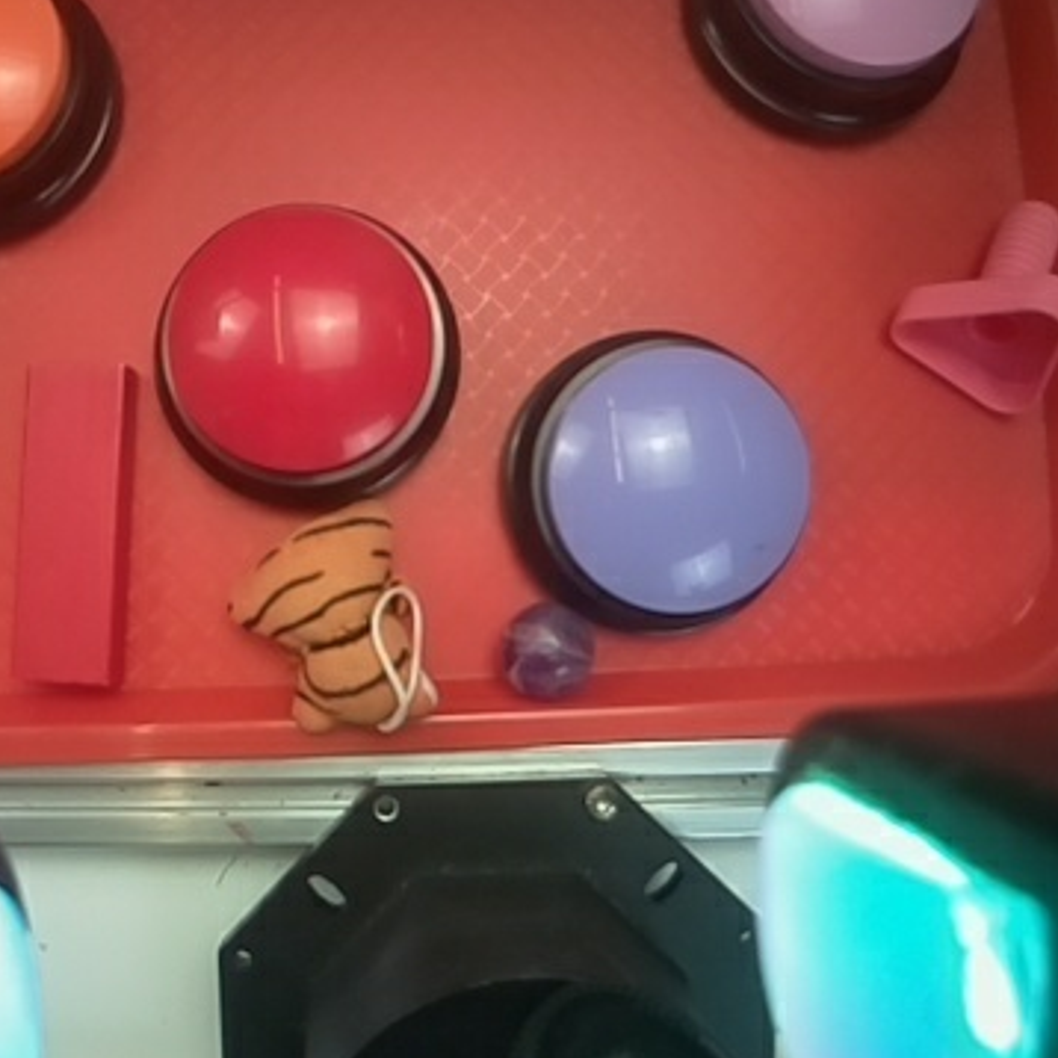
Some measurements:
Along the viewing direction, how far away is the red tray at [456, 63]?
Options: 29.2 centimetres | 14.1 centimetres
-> 29.2 centimetres
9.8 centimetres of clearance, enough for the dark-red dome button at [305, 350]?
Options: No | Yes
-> Yes
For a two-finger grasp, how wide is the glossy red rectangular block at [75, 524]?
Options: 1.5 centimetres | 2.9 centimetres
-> 2.9 centimetres
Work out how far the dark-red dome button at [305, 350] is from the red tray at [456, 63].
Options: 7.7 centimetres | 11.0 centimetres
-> 11.0 centimetres
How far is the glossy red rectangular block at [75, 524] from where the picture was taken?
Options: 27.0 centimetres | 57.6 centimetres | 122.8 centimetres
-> 27.0 centimetres
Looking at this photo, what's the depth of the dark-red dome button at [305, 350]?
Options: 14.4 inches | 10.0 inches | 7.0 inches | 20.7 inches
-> 10.0 inches
